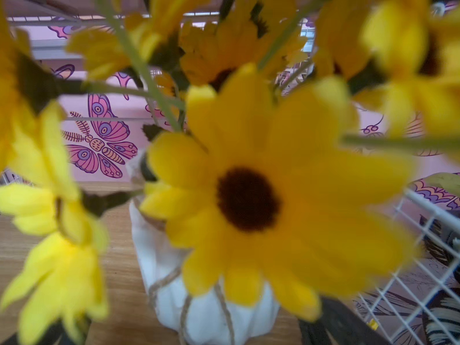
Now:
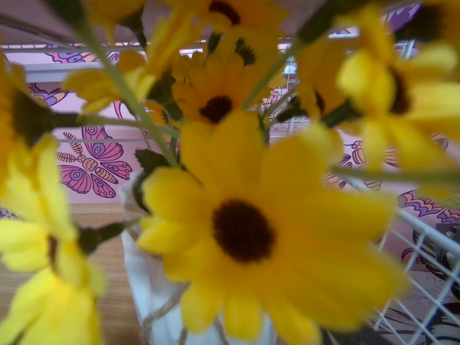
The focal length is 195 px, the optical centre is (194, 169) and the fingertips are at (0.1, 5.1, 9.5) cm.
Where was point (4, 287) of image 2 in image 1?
[20, 256]
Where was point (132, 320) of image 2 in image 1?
[139, 289]
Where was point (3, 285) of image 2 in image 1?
[19, 253]
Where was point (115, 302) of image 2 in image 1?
[122, 273]
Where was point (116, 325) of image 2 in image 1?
[123, 293]
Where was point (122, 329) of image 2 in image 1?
[129, 297]
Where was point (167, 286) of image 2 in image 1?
[172, 257]
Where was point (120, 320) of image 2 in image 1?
[128, 289]
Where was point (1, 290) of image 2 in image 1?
[17, 258]
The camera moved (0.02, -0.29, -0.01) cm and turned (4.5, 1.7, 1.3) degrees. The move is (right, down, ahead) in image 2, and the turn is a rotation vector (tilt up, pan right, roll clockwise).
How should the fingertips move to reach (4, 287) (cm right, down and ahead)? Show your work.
Same point in image 1: (20, 256)
Lens distortion: small
Corrected for the turn = (20, 256) rotated by (-4.5, -1.7, -1.3) degrees = (4, 282)
Disparity in y = 282 - 287 = -5 px, too small to triangulate
Estimated depth ≈ 13.8 cm
Right of the camera ≈ -13.5 cm
Down from the camera ≈ 7.8 cm
Offset = (right, down, depth) - fingertips = (-13.5, 7.8, 13.8) - (0.1, 5.1, 9.5) = (-13.6, 2.7, 4.3) cm
Would closing now pinch that exact spot? no
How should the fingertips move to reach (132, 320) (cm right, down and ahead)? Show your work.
Same point in image 1: (139, 289)
Lens distortion: small
Corrected for the turn = (139, 289) rotated by (-4.5, -1.7, -1.3) degrees = (133, 314)
Disparity in y = 314 - 320 = -6 px, too small to triangulate
Estimated depth ≈ 11.6 cm
Right of the camera ≈ -3.7 cm
Down from the camera ≈ 8.4 cm
Offset = (right, down, depth) - fingertips = (-3.7, 8.4, 11.6) - (0.1, 5.1, 9.5) = (-3.8, 3.3, 2.1) cm
Would closing now pinch that exact spot? no
